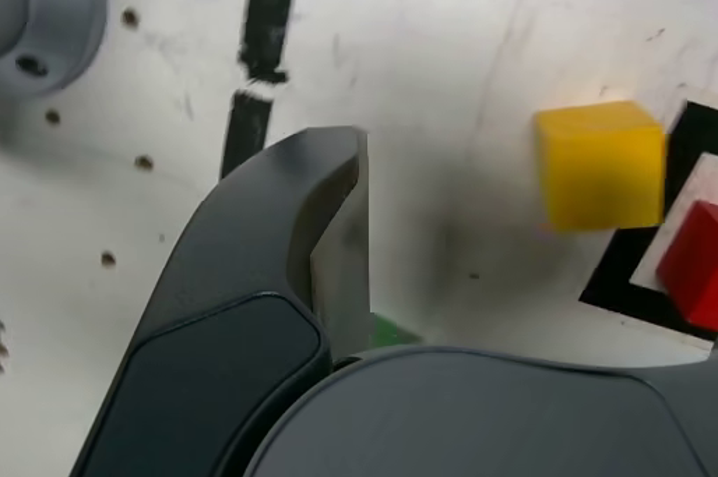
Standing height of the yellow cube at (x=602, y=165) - 4 centimetres
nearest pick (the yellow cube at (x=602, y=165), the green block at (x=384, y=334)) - the yellow cube
